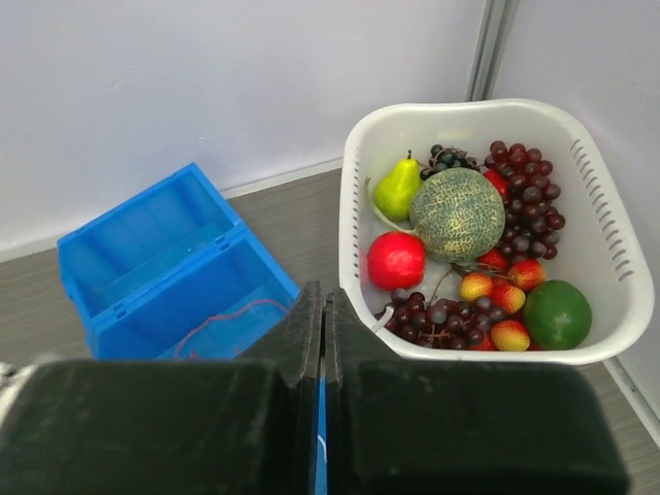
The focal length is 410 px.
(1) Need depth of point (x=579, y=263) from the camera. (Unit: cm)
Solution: 45.8 cm
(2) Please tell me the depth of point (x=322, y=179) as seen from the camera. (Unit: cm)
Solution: 67.6 cm
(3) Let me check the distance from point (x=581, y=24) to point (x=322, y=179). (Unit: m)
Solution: 0.397 m
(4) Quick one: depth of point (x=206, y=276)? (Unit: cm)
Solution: 48.7 cm
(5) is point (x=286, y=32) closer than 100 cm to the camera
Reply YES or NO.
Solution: YES
